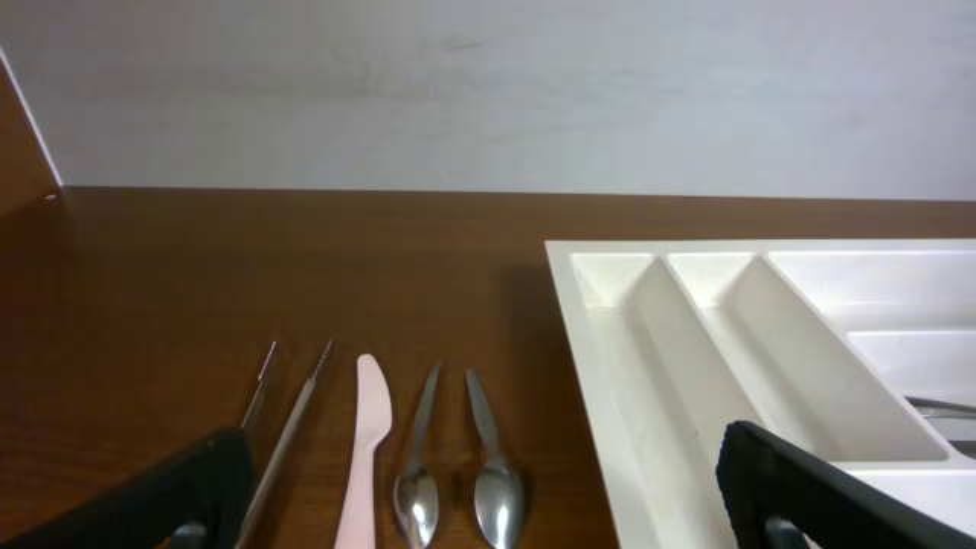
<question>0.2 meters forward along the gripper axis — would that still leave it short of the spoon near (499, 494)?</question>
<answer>No.</answer>
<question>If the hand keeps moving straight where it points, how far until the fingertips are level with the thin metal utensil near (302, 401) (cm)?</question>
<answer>Approximately 18.3 centimeters.</answer>
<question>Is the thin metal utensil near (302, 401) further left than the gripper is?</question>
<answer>Yes.</answer>
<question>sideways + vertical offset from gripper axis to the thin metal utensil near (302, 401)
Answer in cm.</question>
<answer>12.2 centimeters to the left; 14.4 centimeters down.</answer>
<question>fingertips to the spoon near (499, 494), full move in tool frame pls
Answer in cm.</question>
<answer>0.6 centimeters to the right; 14.1 centimeters down; 10.8 centimeters forward.</answer>
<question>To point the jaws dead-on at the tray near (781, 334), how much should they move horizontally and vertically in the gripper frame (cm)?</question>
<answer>21.6 centimeters to the right; 12.7 centimeters down.</answer>
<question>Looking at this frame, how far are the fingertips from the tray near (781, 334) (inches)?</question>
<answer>Approximately 13.6 inches.</answer>
